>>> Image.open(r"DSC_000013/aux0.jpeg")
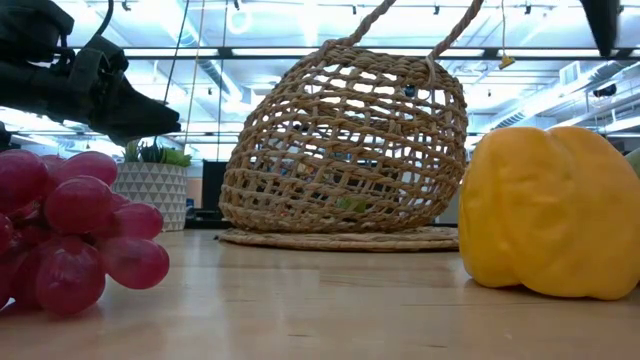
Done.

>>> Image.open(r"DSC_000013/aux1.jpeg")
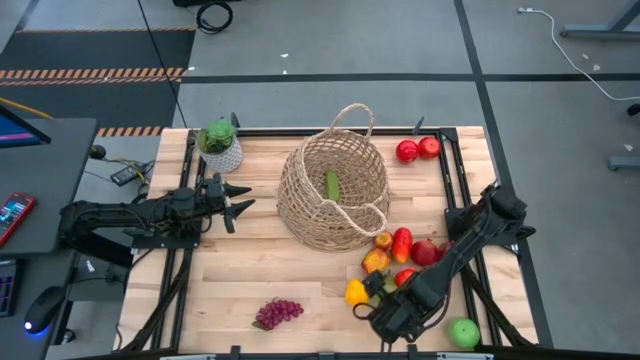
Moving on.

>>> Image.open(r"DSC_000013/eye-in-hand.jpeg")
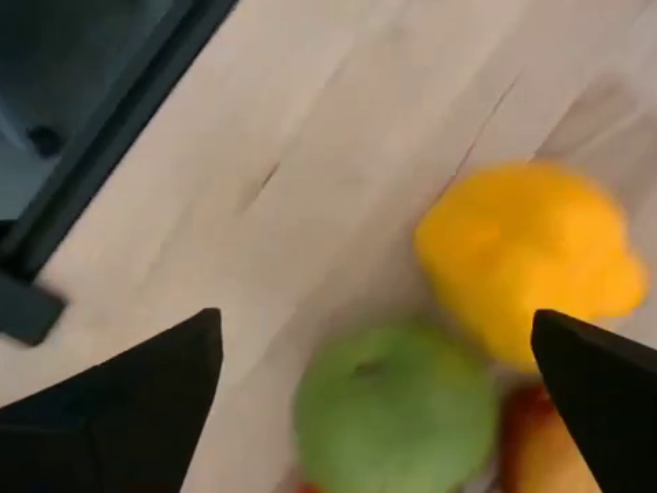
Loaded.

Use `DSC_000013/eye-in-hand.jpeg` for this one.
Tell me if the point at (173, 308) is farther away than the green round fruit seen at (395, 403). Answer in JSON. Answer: {"result": true}
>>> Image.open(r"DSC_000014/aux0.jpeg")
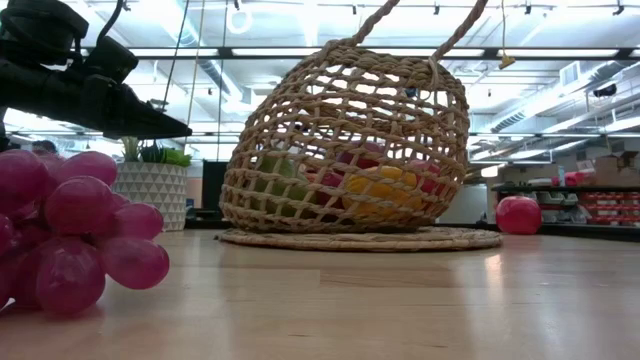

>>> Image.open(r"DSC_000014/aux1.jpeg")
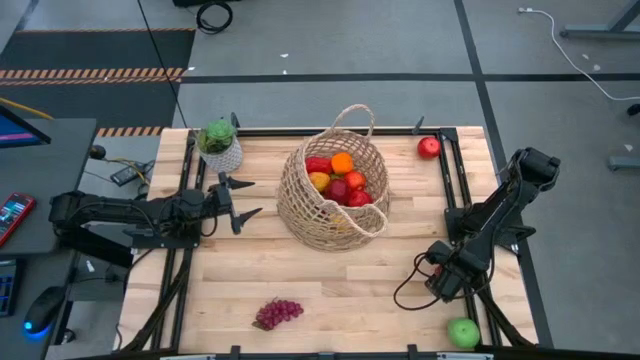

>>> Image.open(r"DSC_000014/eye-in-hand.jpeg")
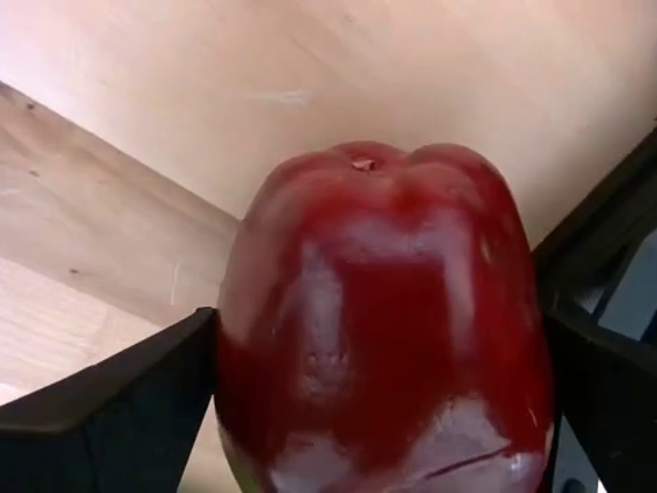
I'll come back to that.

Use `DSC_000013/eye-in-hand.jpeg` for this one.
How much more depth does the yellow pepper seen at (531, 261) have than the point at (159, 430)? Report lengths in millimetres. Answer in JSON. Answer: {"result_mm": 72}
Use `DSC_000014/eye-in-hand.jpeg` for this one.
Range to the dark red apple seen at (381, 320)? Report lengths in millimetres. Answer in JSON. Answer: {"result_mm": 73}
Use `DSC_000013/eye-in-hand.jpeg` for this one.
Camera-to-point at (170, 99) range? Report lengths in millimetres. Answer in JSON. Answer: {"result_mm": 196}
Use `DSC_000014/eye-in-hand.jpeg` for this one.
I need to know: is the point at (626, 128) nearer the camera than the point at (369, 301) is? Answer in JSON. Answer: {"result": false}
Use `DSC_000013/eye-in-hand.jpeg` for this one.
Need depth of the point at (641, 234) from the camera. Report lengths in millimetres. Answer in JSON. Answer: {"result_mm": 216}
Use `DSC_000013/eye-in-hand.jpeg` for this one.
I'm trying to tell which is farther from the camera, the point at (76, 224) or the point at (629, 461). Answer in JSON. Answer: {"result": "point at (76, 224)"}
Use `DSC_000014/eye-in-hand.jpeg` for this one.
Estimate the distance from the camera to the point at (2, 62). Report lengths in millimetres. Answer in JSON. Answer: {"result_mm": 103}
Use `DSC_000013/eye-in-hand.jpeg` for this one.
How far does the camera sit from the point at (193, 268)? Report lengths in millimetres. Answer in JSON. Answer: {"result_mm": 204}
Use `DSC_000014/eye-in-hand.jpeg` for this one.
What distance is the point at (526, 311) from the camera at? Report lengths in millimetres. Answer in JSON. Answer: {"result_mm": 82}
